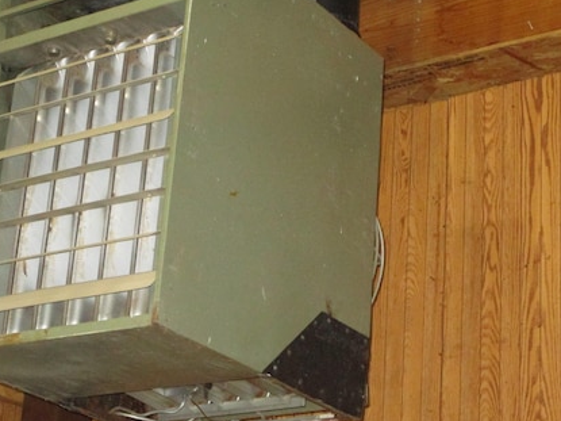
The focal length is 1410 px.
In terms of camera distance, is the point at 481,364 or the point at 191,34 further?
the point at 481,364

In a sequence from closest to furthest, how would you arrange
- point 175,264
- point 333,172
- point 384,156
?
point 175,264 < point 333,172 < point 384,156

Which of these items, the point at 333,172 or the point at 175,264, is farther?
the point at 333,172

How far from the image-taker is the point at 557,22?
2.83 metres

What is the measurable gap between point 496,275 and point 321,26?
2.09ft

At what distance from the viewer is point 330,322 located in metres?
2.47

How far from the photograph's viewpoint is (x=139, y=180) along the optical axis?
90.7 inches

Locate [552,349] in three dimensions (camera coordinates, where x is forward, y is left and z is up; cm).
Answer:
(271, -52, -27)

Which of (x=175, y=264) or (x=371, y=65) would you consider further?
(x=371, y=65)

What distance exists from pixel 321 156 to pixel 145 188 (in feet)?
1.26

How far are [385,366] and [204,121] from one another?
876mm

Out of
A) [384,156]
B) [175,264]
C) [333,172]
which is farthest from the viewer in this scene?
[384,156]

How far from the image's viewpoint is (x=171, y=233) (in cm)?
214

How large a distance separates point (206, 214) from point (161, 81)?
0.29 metres

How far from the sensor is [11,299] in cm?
229

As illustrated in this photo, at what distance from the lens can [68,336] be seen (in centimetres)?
220

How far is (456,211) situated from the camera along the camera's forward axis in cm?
295

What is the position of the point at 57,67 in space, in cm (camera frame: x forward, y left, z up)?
(250, 40, 25)

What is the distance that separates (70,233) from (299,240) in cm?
39

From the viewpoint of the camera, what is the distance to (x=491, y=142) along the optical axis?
9.72 ft

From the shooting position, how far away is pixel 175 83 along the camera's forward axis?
2334 mm

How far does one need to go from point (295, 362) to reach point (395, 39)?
0.93 meters

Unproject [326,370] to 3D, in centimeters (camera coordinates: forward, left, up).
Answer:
(246, -8, -28)
